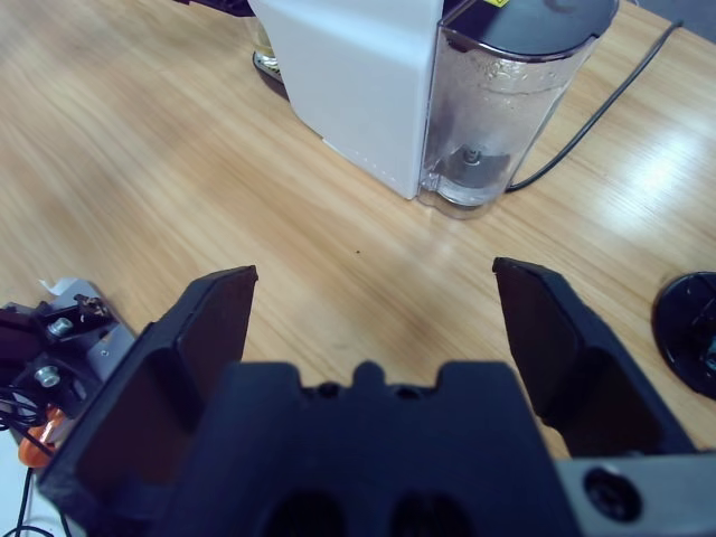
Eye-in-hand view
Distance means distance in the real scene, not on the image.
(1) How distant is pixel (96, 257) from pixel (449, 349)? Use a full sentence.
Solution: The direct distance between pixel (449, 349) and pixel (96, 257) works out to 358 mm.
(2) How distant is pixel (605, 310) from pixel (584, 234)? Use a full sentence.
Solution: The direct distance between pixel (584, 234) and pixel (605, 310) works out to 74 mm.
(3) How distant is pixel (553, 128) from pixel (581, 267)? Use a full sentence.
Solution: The direct distance between pixel (581, 267) and pixel (553, 128) works out to 161 mm.
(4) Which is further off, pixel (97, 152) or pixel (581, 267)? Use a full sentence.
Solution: Of pixel (97, 152) and pixel (581, 267), the one farther from the camera is pixel (97, 152).
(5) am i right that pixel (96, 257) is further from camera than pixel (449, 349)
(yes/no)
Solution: yes
